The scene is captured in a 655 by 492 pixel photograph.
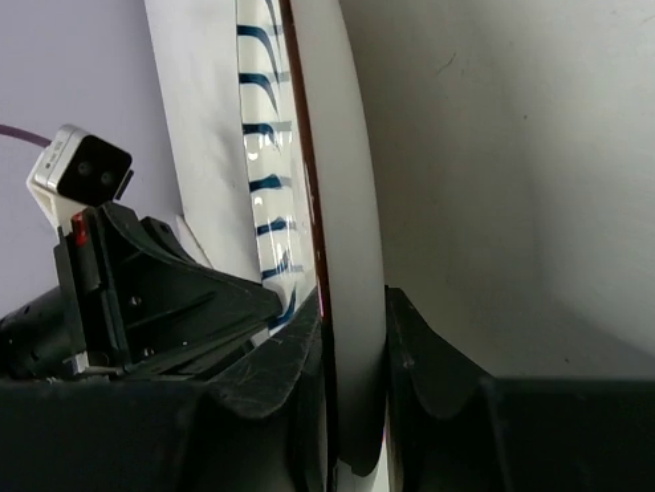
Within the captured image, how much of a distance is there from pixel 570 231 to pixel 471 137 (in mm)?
36

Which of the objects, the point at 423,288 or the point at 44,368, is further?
the point at 44,368

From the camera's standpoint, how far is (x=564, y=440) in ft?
0.101

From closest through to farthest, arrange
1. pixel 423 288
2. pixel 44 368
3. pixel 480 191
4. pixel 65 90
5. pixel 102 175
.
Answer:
pixel 480 191 < pixel 423 288 < pixel 44 368 < pixel 102 175 < pixel 65 90

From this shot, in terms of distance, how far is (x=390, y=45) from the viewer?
0.150m

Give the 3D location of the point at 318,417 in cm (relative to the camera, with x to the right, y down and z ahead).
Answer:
(-0.1, 3.0, 9.4)

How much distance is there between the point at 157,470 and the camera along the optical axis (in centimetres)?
3.3

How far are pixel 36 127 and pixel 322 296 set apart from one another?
1.998ft

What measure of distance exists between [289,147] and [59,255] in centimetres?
15.1

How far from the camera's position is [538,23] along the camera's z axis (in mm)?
100

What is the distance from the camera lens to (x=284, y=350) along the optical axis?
0.316 ft

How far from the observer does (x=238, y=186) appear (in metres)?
0.368

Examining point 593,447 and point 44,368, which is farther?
point 44,368

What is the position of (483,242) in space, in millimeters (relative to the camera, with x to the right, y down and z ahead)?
(40, -1, 133)

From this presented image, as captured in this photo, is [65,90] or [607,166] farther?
[65,90]

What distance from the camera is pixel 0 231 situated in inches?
24.60

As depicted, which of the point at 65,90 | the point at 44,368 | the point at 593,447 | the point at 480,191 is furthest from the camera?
the point at 65,90

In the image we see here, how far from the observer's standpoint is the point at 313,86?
101 mm

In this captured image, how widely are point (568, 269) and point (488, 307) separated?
0.032 m

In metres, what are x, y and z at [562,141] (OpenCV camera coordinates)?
(0.047, -0.021, 0.101)

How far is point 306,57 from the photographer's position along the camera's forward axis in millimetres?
102

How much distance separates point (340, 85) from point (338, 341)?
0.051 m
